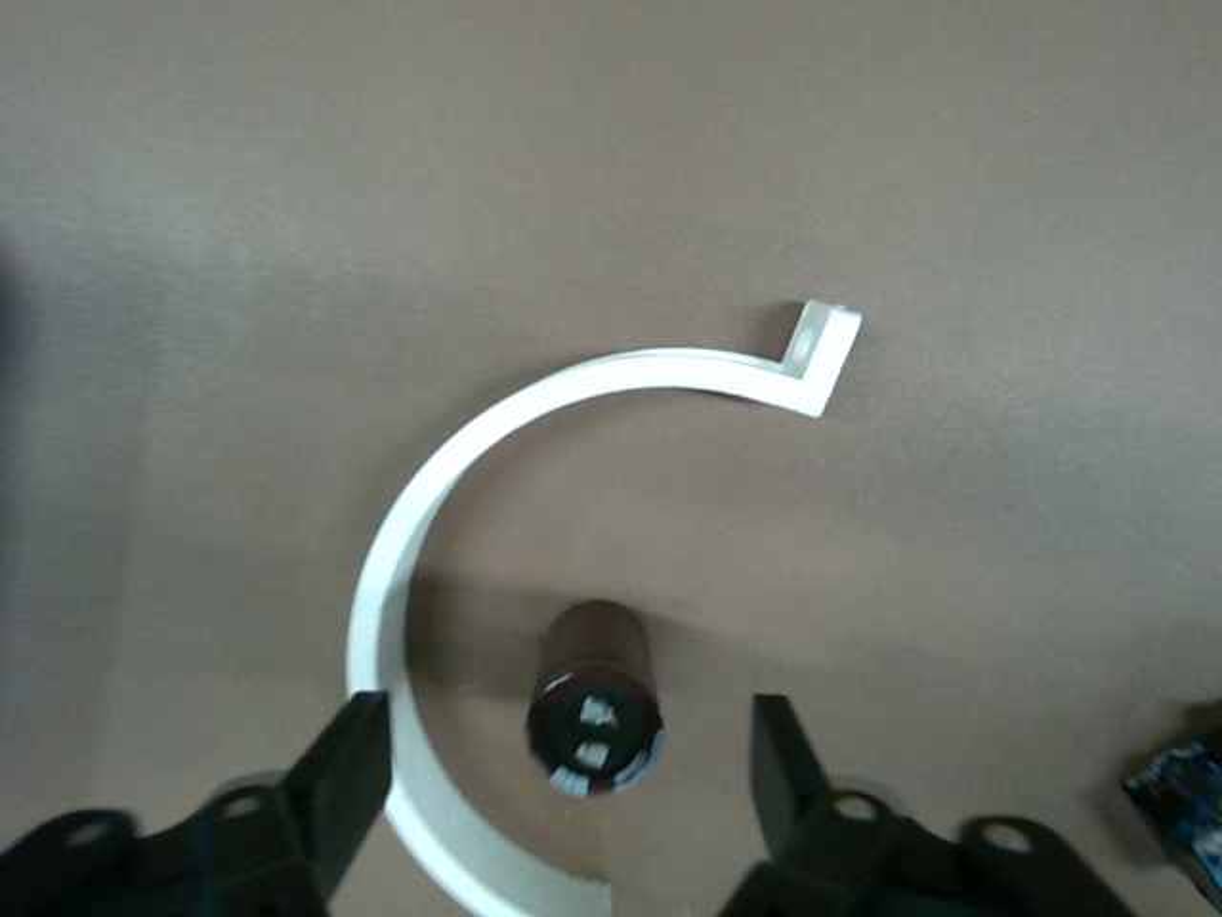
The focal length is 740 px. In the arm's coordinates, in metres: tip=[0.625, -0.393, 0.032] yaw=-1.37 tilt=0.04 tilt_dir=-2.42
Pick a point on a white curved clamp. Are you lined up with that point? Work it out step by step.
White curved clamp: pixel (501, 430)
Going straight down, the gripper lands at: (570, 746)
Error right in the picture ≈ -0.014 m
Error up in the picture ≈ 0.070 m
Picture right, in the arm's axes = (cos(yaw), sin(yaw)) = (cos(-1.37), sin(-1.37)) = (0.199, -0.980)
Picture up, in the arm's axes = (-sin(yaw), cos(yaw)) = (0.980, 0.199)
Move = error right × picture right + error up × picture up = -0.014 × (0.199, -0.980) + 0.070 × (0.980, 0.199) = (0.066, 0.028) m
New position = tip + move = (0.625, -0.393) + (0.066, 0.028) = (0.691, -0.365) m
Length of the move = √(0.066² + 0.028²) = 0.072 m
Lined up (within 0.02 m)? 0.072 ≥ 0.02, so no
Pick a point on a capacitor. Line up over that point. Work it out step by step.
Capacitor: pixel (596, 703)
Going straight down, the gripper lands at: (570, 746)
Error right in the picture ≈ 0.006 m
Error up in the picture ≈ 0.015 m
Picture right, in the arm's axes = (cos(yaw), sin(yaw)) = (cos(-1.37), sin(-1.37)) = (0.199, -0.980)
Picture up, in the arm's axes = (-sin(yaw), cos(yaw)) = (0.980, 0.199)
Move = error right × picture right + error up × picture up = 0.006 × (0.199, -0.980) + 0.015 × (0.980, 0.199) = (0.016, -0.003) m
New position = tip + move = (0.625, -0.393) + (0.016, -0.003) = (0.641, -0.396) m
Length of the move = √(0.016² + (-0.003)²) = 0.016 m
Lined up already (within 0.02 m)? 0.016 < 0.02, so yes
